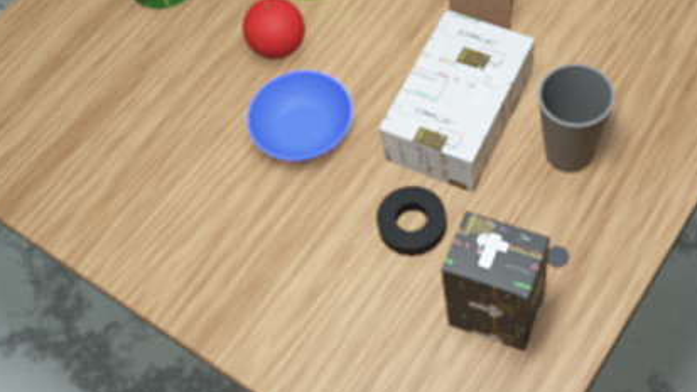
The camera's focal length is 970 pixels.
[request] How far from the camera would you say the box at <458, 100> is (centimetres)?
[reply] 97.5
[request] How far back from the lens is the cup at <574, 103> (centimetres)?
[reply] 97.2
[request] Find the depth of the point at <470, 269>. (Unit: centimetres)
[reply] 81.2
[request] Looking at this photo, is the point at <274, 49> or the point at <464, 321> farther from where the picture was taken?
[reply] point at <274, 49>
